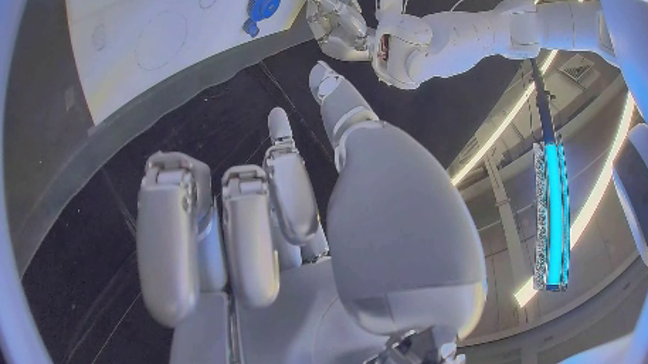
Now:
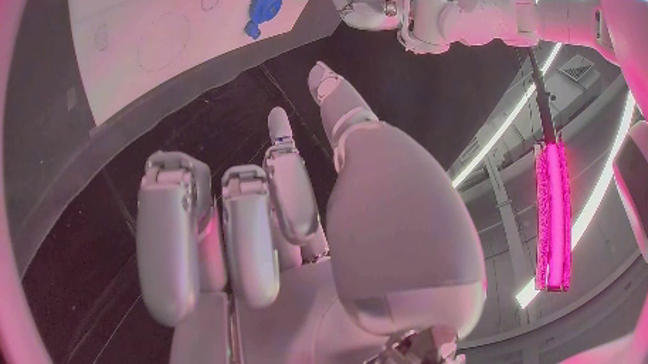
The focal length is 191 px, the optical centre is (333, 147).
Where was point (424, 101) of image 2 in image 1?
[423, 99]
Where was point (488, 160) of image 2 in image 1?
[487, 159]
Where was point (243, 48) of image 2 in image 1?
[241, 46]
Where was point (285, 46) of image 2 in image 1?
[284, 44]
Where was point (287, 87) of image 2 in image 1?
[286, 85]
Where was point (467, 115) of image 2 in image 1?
[466, 114]
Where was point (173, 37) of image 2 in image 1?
[171, 35]
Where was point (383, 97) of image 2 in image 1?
[382, 95]
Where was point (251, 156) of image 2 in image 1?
[250, 154]
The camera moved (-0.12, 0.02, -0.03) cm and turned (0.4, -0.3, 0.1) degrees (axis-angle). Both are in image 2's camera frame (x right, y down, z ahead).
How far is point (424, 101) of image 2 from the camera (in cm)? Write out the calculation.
Same point in image 1: (423, 99)
Lens distortion: too large to triangulate
Depth ≈ 106.2 cm
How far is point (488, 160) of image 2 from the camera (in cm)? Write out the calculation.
Same point in image 1: (487, 159)
Lens distortion: too large to triangulate
Depth ≈ 206.3 cm
